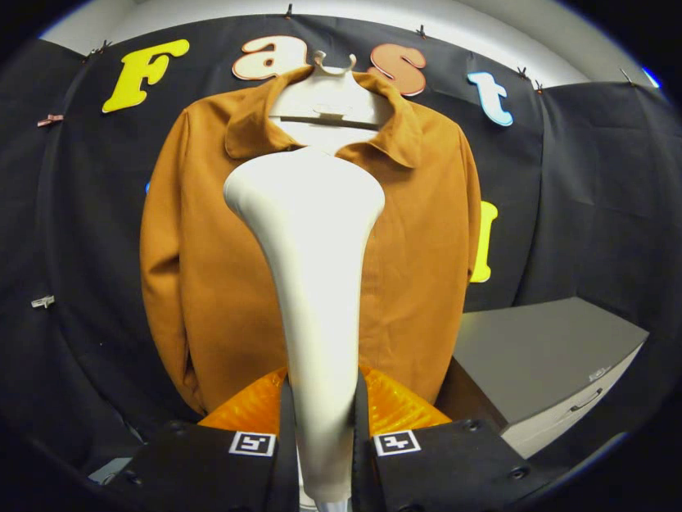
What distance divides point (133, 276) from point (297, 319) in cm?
69.3

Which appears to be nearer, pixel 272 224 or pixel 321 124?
pixel 272 224

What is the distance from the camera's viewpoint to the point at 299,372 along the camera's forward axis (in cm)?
10.9

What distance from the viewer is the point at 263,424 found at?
78 millimetres

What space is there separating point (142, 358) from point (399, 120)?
954 millimetres

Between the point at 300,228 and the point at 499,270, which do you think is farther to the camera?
the point at 499,270

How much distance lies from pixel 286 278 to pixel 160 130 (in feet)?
2.320

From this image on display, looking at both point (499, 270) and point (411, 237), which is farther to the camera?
point (499, 270)

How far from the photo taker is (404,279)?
0.310 metres

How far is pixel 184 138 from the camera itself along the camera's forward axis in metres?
0.242

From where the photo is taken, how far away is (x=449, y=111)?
0.684m

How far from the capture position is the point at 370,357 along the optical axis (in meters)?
0.318

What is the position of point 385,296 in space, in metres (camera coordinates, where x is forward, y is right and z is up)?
(0.309, 0.052, -0.054)

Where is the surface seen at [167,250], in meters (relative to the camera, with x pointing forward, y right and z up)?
(0.250, -0.190, 0.007)

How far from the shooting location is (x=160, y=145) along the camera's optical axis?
51.4 cm

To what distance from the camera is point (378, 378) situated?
4.70 inches

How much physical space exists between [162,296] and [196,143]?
0.203 meters

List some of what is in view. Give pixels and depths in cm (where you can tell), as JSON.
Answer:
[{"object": "pale hanger", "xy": [331, 104]}, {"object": "square marker", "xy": [253, 443], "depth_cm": 6.0}, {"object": "jacket", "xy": [206, 275], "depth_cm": 25.9}, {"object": "collar", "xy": [255, 124], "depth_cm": 23.1}, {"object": "garment steamer", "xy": [311, 275], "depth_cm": 11.0}, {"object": "grey cabinet", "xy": [534, 357], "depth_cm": 30.1}]
